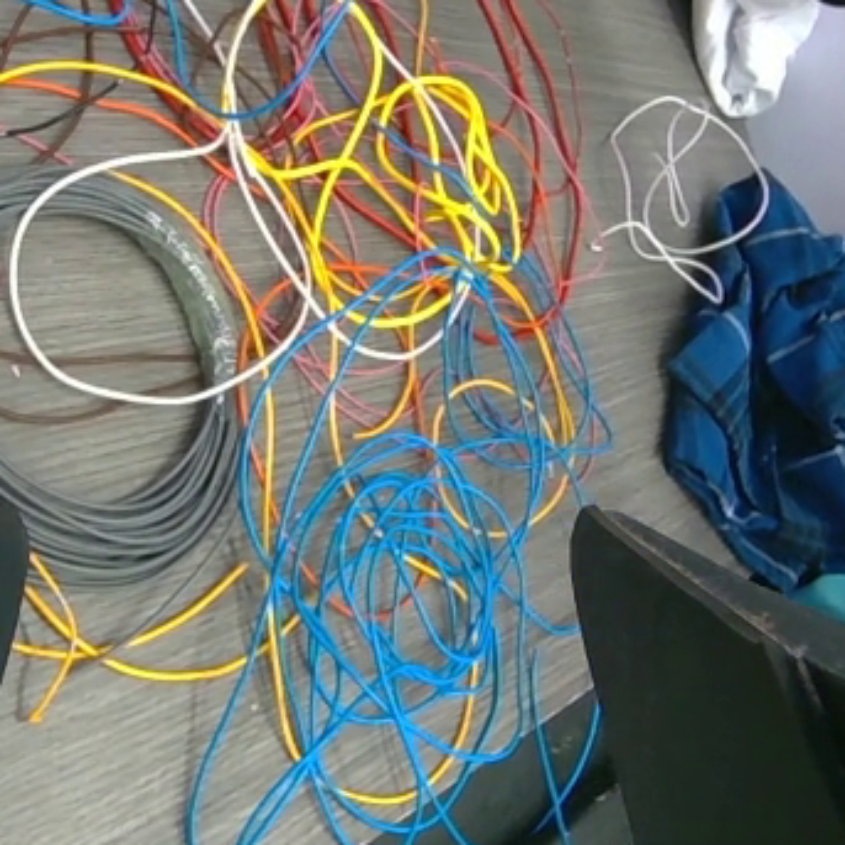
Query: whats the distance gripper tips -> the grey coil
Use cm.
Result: 13.2
